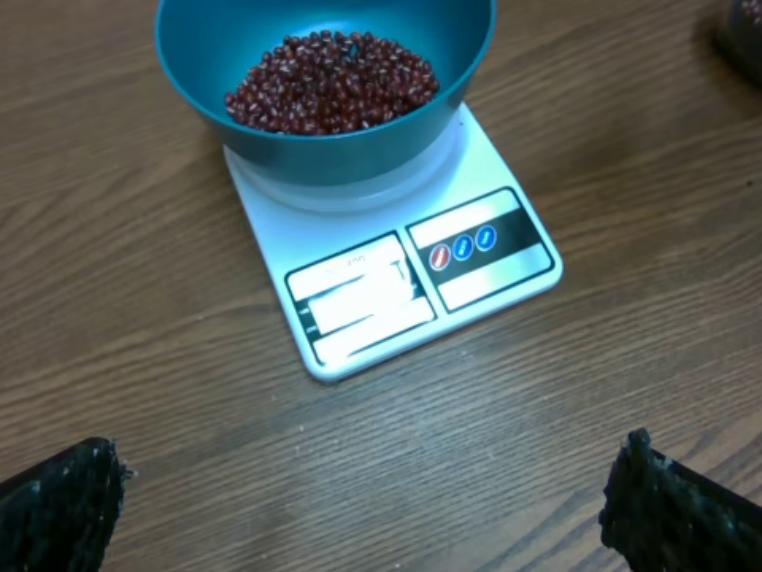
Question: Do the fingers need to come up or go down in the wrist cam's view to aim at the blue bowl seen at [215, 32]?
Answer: up

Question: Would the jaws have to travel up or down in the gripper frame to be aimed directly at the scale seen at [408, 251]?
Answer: down

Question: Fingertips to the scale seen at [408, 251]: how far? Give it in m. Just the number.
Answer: 0.201

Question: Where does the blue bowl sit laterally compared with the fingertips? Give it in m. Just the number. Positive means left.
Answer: +0.090

